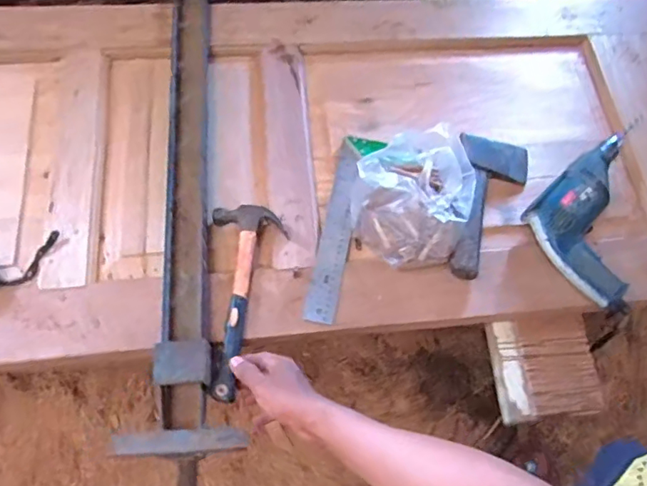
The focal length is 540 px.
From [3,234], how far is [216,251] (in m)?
0.300

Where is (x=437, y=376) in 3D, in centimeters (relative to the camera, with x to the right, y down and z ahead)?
(33.1, 38.7, 151.9)

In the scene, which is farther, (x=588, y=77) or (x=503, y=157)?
(x=588, y=77)

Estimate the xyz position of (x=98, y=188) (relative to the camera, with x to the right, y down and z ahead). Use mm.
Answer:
(-331, -78, 843)

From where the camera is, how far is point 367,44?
1009 millimetres

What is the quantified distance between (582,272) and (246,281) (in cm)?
46.3

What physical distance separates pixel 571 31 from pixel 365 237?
1.999ft

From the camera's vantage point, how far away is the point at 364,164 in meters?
0.791

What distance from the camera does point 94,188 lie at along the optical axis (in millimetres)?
843

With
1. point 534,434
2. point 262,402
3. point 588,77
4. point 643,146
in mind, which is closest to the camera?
point 262,402

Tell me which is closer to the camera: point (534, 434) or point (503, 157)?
point (503, 157)

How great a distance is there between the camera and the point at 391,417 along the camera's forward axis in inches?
59.23

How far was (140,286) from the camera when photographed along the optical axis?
2.527ft

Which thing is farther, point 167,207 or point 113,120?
point 113,120

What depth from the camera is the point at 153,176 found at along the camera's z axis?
0.850 meters

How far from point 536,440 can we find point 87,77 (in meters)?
1.388

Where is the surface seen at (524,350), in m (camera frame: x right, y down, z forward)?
(0.290, 0.154, 0.748)

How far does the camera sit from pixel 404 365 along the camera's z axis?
1534mm

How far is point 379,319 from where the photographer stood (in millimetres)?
713

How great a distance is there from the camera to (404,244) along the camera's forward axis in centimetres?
75.1

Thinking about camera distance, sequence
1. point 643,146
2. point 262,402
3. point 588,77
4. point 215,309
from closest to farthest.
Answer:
point 262,402, point 215,309, point 643,146, point 588,77

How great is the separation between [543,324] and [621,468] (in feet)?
1.532

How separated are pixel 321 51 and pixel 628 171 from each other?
56.3 centimetres
